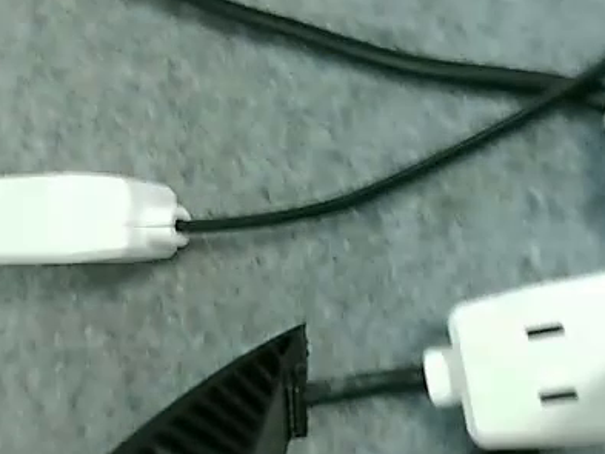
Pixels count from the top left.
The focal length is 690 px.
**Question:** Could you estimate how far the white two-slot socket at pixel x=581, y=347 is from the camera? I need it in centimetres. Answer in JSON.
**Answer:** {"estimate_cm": 12.3}

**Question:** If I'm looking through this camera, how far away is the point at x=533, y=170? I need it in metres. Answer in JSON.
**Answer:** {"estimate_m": 0.147}

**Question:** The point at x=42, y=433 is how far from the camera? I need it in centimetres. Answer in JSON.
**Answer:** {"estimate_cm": 19.9}

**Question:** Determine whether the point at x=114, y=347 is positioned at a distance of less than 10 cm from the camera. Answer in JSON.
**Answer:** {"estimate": false}

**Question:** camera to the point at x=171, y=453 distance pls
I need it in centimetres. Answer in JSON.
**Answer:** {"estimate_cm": 9.5}

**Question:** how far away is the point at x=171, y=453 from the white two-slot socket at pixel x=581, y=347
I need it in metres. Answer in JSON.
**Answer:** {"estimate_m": 0.074}

